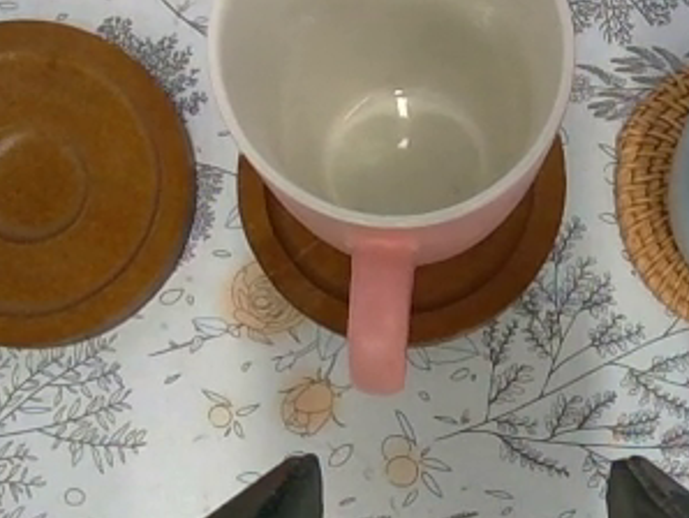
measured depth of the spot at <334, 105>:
305 millimetres
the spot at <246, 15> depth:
220 millimetres
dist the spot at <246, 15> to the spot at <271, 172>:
41 millimetres
